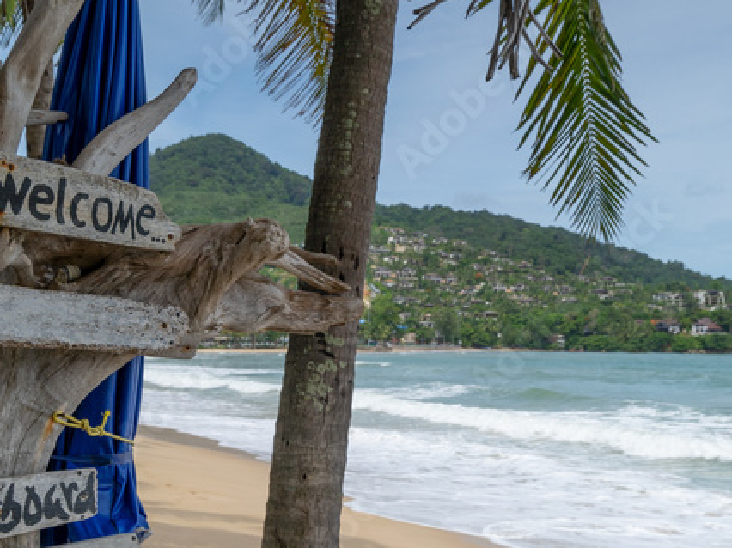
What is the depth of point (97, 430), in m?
2.146
